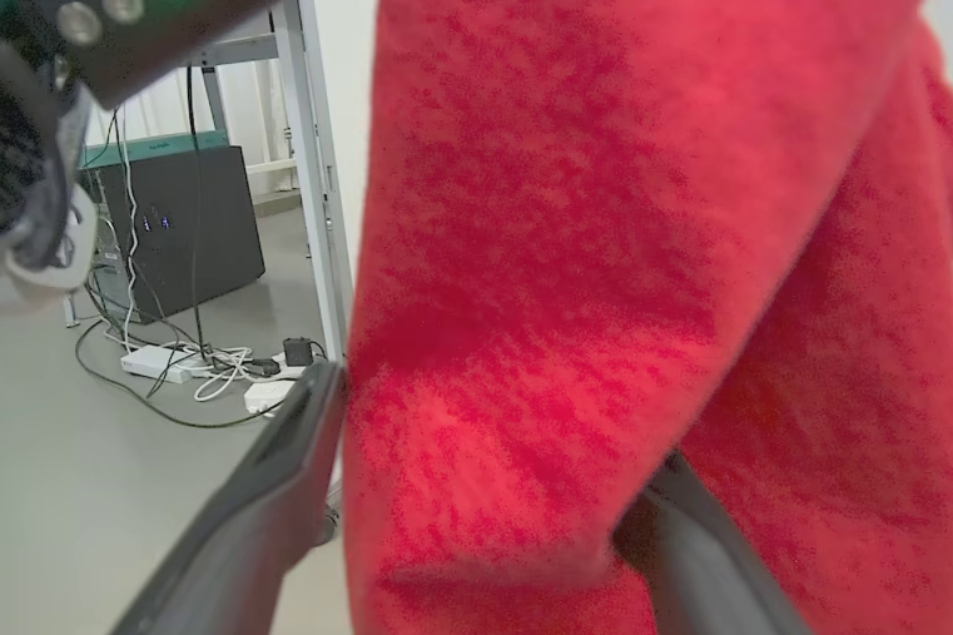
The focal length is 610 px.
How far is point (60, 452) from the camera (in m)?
1.175
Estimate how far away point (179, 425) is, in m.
1.242
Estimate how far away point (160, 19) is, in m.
0.075
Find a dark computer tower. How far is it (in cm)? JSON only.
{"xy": [178, 223], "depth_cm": 183.9}
